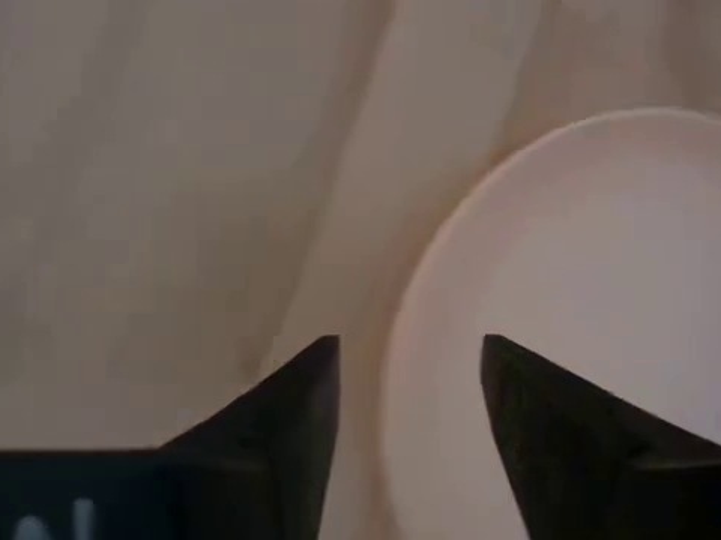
depth of the spot at [314, 348]
Use a full sentence.
Answer: As far as I can tell, the spot at [314, 348] is 9.6 cm from the camera.
In the actual world, the spot at [71, 291] is how far from the spot at [138, 182]? Use a full sentence.
Answer: The Euclidean distance from the spot at [71, 291] to the spot at [138, 182] measures 3.6 cm.
the spot at [311, 362] vs the spot at [41, 440], which is further away
Use a full sentence.
Answer: In terms of distance to the camera, between the spot at [311, 362] and the spot at [41, 440] the larger belongs to the spot at [41, 440].
From the camera's viewpoint, is the spot at [481, 293] closer in than the spot at [138, 182]?
Answer: no
Distance of the spot at [71, 291] from the lens? Use a full sentence.
Answer: The spot at [71, 291] lies at roughly 13.6 cm from the camera.
i need the depth for the spot at [546, 435]
Use a full sentence.
Answer: As far as I can tell, the spot at [546, 435] is 7.4 cm from the camera.
Based on this photo, what's the distance between the spot at [311, 362] and the spot at [41, 440]? Use a full sentence.
Answer: In the real scene, the spot at [311, 362] and the spot at [41, 440] are separated by 10.0 cm, point to point.
